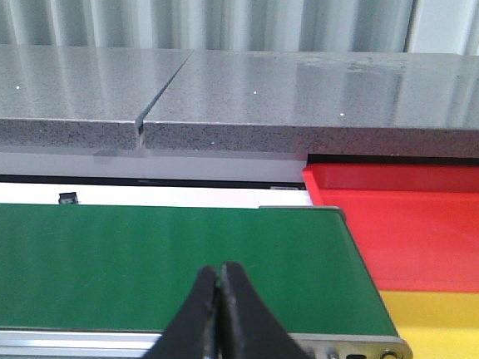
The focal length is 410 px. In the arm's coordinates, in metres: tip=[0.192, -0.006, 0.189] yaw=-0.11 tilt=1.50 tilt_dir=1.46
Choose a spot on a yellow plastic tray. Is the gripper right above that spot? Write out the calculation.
Yellow plastic tray: at (442, 325)
Spot straight below the gripper: below the image
Offset right in the image ≈ 0.172 m
Offset up in the image ≈ 0.165 m
Image right, in the arm's axes = (cos(yaw), sin(yaw)) = (cos(-0.11), sin(-0.11)) = (0.994, -0.110)
Image up, in the arm's axes = (-sin(yaw), cos(yaw)) = (0.110, 0.994)
Move = offset right * image right + offset up * image up = 0.172 * (0.994, -0.110) + 0.165 * (0.110, 0.994) = (0.189, 0.145) m
Target = tip + move = (0.192, -0.006) + (0.189, 0.145) = (0.381, 0.139) m
Length of the move = sqrt(0.189^2 + 0.145^2) = 0.238 m
Lined up (within 0.02 m)? 0.238 >= 0.02, so no
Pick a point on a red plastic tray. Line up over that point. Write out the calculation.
Red plastic tray: at (417, 217)
Spot straight below the gripper: below the image
Offset right in the image ≈ 0.229 m
Offset up in the image ≈ 0.343 m
Image right, in the arm's axes = (cos(yaw), sin(yaw)) = (cos(-0.11), sin(-0.11)) = (0.994, -0.110)
Image up, in the arm's axes = (-sin(yaw), cos(yaw)) = (0.110, 0.994)
Move = offset right * image right + offset up * image up = 0.229 * (0.994, -0.110) + 0.343 * (0.110, 0.994) = (0.265, 0.316) m
Target = tip + move = (0.192, -0.006) + (0.265, 0.316) = (0.457, 0.310) m
Length of the move = sqrt(0.265^2 + 0.316^2) = 0.412 m
Already lined up (within 0.02 m)? 0.412 >= 0.02, so no
